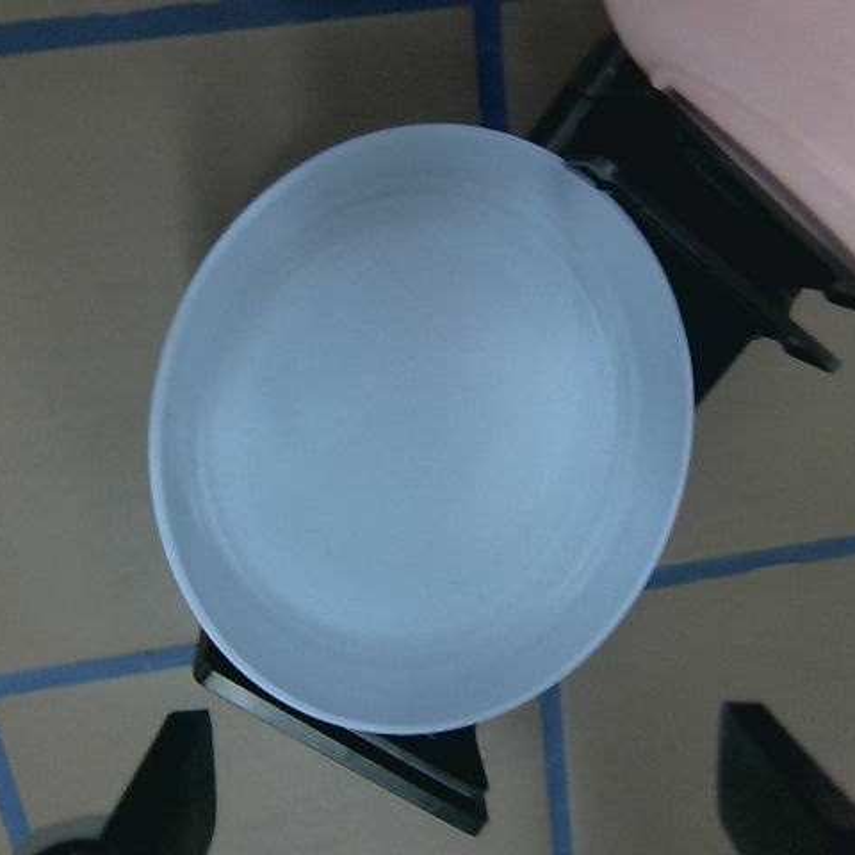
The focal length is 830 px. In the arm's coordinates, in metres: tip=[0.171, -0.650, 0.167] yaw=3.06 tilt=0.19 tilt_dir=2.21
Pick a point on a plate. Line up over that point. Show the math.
Plate: pixel (419, 431)
Where the gripper would land: (377, 478)
Error right in the picture ~ 0.017 m
Error up in the picture ~ 0.017 m
Picture right, in the arm's axes = (cos(yaw), sin(yaw)) = (cos(3.06), sin(3.06)) = (-0.997, 0.082)
Picture up, in the arm's axes = (-sin(yaw), cos(yaw)) = (-0.082, -0.997)
Move = error right * picture right + error up * picture up = 0.017 * (-0.997, 0.082) + 0.017 * (-0.082, -0.997) = (-0.018, -0.016) m
New position = tip + move = (0.171, -0.650) + (-0.018, -0.016) = (0.153, -0.666) m
Length of the move = sqrt((-0.018)**2 + (-0.016)**2) = 0.024 m
Lined up before the move (within 0.02 m)? 0.024 >= 0.02, so no
